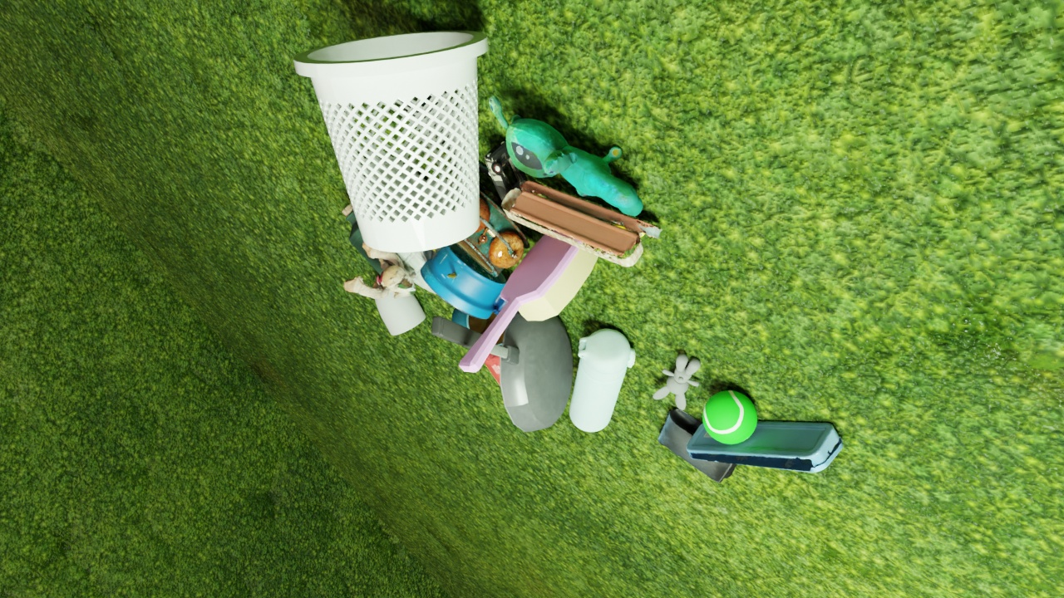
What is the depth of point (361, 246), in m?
1.219
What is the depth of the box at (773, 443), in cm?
94.1
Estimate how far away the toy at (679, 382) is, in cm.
99.5
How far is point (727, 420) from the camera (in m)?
0.905
